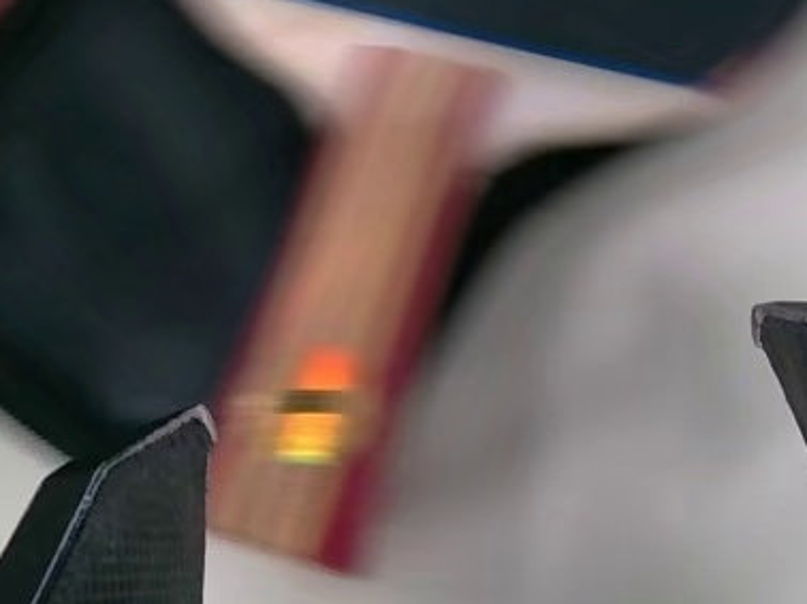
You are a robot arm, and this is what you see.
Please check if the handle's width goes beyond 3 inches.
no

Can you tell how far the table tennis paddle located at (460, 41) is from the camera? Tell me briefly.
6.8 inches.

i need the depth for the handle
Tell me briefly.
The depth is 5.7 inches.

